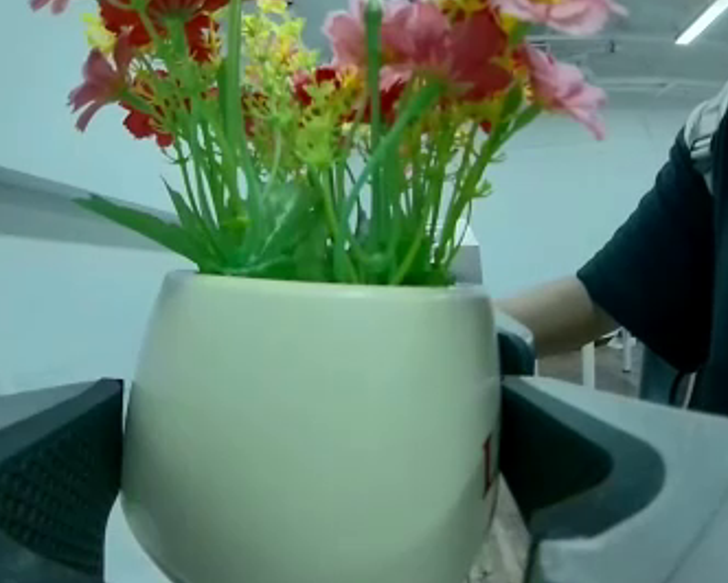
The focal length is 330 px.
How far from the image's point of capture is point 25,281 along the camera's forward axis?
0.72 m

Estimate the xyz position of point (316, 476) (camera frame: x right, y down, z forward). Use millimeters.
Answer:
(-10, 41, 71)

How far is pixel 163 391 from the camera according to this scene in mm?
79

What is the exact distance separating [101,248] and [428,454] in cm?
142.6

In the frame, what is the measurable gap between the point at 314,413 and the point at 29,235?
1.24 metres

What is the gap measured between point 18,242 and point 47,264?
126 mm

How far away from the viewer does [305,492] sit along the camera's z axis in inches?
2.78

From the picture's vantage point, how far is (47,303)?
80.9cm

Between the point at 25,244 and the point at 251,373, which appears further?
the point at 25,244

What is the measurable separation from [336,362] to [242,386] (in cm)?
2.2

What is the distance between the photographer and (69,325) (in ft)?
2.94

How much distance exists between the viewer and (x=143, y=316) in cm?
128.7

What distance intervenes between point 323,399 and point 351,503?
0.084 ft

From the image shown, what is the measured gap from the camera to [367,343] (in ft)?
0.24

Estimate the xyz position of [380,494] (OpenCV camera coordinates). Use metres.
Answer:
(0.004, 0.047, 0.074)

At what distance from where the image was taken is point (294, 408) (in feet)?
0.23

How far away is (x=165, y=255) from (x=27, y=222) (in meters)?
0.75

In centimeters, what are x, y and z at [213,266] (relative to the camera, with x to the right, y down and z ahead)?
(-4.8, -0.7, 10.0)

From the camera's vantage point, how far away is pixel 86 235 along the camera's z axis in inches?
38.44
